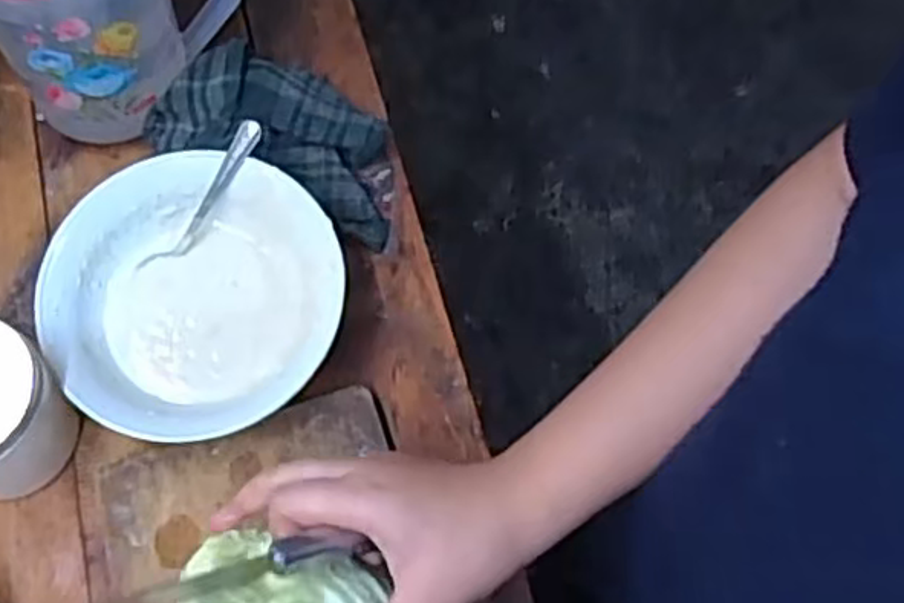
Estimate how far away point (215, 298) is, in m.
0.573
